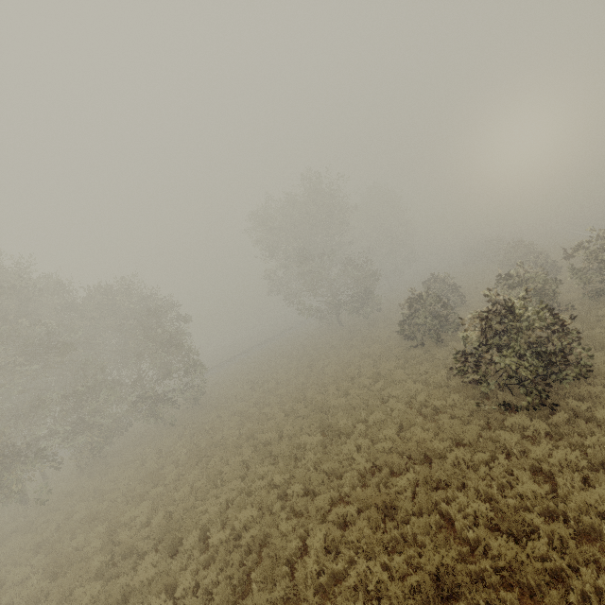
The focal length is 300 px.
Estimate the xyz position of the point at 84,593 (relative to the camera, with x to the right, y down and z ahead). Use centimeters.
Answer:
(-612, 816, 849)

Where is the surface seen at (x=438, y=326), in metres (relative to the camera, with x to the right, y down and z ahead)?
(8.17, 1.45, 18.22)

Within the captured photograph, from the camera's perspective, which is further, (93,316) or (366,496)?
(93,316)

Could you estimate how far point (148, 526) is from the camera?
38.4 feet

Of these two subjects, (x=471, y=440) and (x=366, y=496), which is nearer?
(x=366, y=496)

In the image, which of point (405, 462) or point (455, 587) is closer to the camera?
point (455, 587)

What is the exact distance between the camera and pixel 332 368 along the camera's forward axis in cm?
2117

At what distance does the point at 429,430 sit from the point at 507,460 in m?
3.07

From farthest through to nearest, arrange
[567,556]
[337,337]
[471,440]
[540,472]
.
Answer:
[337,337], [471,440], [540,472], [567,556]

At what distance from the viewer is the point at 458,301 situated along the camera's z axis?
25.9 metres

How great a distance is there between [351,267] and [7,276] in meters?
27.4

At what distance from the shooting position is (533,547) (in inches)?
223

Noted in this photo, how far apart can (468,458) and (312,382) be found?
1233cm

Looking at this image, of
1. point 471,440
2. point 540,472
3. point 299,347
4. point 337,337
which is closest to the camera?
point 540,472

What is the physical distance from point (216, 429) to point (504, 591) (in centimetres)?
1491

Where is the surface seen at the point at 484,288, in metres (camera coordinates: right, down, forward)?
(16.64, -1.25, 27.66)

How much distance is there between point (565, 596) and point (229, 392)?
2490cm

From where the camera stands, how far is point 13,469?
13789 millimetres

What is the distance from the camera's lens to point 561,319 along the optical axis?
9023 millimetres

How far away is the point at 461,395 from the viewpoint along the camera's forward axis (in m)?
11.8

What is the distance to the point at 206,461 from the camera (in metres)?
14.7

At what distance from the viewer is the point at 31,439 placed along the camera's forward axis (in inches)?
715
